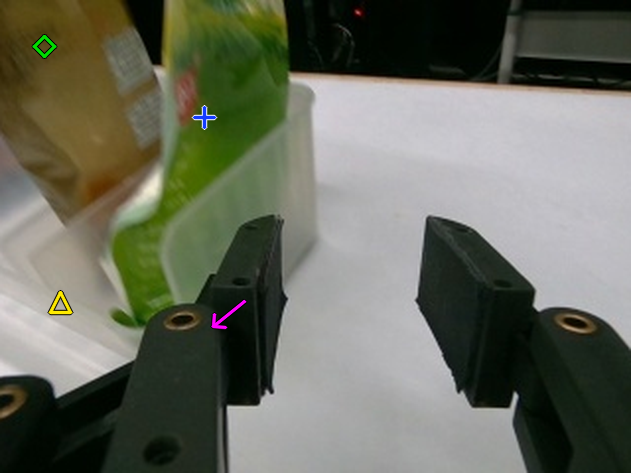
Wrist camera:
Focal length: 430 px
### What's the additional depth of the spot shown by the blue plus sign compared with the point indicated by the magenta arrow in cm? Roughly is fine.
8 cm.

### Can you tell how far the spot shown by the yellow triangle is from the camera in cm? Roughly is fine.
20 cm.

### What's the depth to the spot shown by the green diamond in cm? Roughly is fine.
18 cm.

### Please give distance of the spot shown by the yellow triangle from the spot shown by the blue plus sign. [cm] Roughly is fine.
12 cm.

